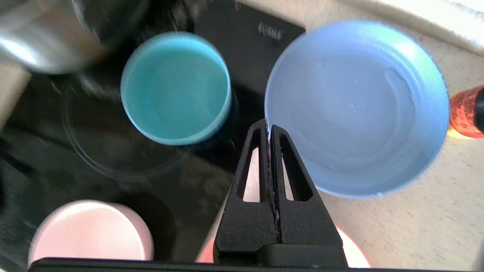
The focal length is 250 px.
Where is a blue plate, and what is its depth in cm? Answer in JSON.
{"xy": [357, 95], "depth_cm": 29.9}
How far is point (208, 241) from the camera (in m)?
0.29
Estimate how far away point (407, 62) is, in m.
0.29
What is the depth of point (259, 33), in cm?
31.3
